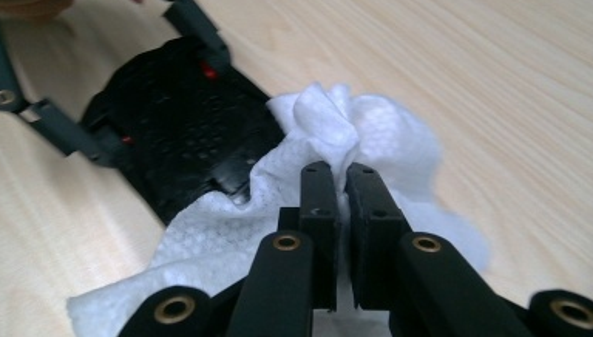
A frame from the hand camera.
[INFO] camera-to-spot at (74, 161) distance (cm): 17
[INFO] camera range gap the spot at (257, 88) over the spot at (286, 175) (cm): 5
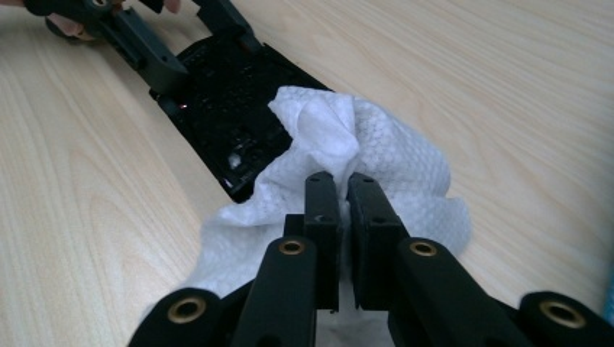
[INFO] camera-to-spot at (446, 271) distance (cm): 6
